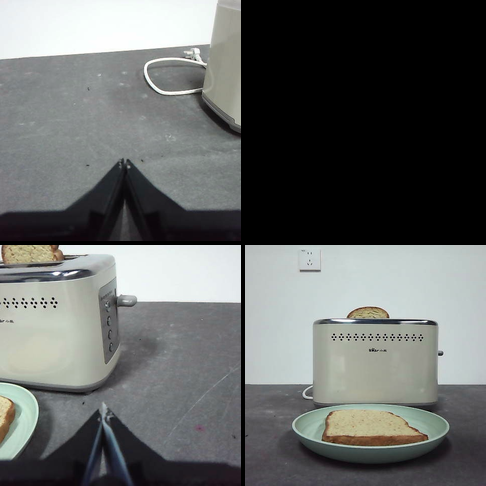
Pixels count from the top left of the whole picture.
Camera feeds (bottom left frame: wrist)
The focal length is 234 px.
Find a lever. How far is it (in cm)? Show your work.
Position in the image: (126, 300)
Opposite edges: (116, 300), (136, 300)
Size in pixels = 136 - 116 = 20 px
Actual size ≈ 3.0 cm
Depth = focal length · actual size / size in pixels = 234 · 3.0 / 20 = 35.1 cm
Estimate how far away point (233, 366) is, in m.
0.393
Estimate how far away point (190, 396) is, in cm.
33.9
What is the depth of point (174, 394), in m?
0.343
